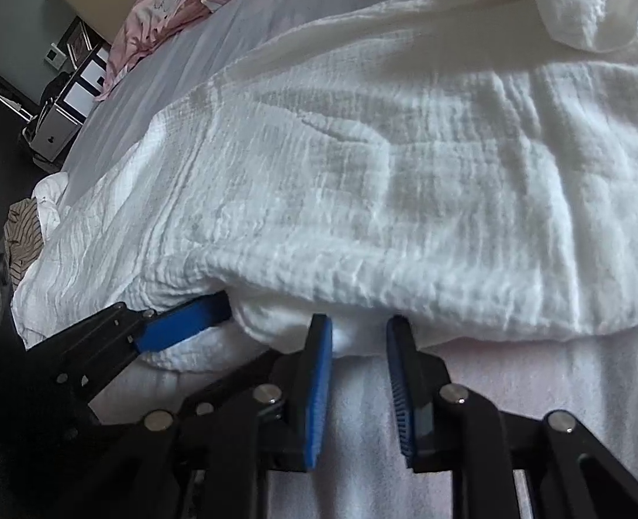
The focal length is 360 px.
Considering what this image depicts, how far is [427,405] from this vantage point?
0.243ft

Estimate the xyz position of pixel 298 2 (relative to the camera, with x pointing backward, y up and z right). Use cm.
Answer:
(-34.0, 29.4, -3.2)

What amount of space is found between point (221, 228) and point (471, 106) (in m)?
0.153

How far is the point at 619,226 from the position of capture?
0.285ft

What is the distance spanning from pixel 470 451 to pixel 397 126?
0.492 ft

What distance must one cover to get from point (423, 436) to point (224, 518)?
0.147 feet

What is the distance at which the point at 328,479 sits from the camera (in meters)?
0.133

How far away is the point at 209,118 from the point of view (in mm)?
299

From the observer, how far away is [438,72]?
163mm

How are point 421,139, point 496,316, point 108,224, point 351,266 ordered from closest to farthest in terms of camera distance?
point 496,316 → point 351,266 → point 421,139 → point 108,224

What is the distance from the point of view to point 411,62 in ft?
0.582

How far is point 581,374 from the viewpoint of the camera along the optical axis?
0.308 ft

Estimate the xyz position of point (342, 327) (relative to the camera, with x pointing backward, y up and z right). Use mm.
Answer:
(-130, -25, 8)

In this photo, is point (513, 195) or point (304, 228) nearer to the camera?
point (513, 195)

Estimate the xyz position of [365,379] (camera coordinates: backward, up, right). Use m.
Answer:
(-0.141, -0.049, 0.018)

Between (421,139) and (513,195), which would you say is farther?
(421,139)

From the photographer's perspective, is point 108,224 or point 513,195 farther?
point 108,224

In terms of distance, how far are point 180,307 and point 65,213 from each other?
22.07 inches

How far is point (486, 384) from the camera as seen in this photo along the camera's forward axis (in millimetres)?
113

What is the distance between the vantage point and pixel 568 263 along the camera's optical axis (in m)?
0.093

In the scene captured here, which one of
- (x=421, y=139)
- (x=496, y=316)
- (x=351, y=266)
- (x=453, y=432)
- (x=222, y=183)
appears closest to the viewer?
(x=453, y=432)

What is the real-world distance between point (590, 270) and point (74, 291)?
0.456 m

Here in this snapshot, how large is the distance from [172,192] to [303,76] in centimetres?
13.8
